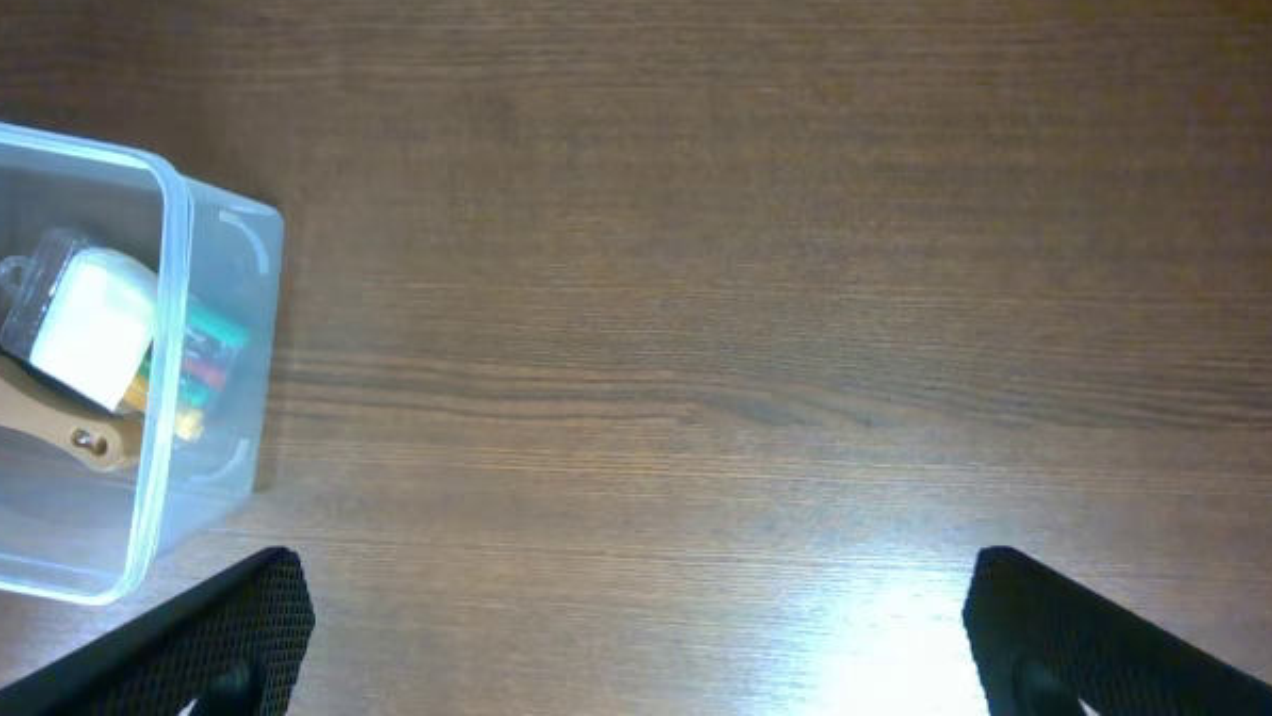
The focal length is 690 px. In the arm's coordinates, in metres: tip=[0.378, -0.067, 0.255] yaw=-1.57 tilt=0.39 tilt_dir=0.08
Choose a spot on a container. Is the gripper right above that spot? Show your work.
Container: at (64, 525)
Spot straight below the gripper: (647, 376)
Error right in the picture ≈ -0.323 m
Error up in the picture ≈ -0.088 m
Picture right, in the arm's axes = (cos(yaw), sin(yaw)) = (cos(-1.57), sin(-1.57)) = (0.001, -1.000)
Picture up, in the arm's axes = (-sin(yaw), cos(yaw)) = (1.000, 0.001)
Move = error right * picture right + error up * picture up = -0.323 * (0.001, -1.000) + (-0.088) * (1.000, 0.001) = (-0.088, 0.323) m
Goal = tip + move = (0.378, -0.067) + (-0.088, 0.323) = (0.290, 0.256) m
Length of the move = sqrt((-0.088)^2 + 0.323^2) = 0.335 m
Lined up (within 0.02 m)? 0.335 >= 0.02, so no
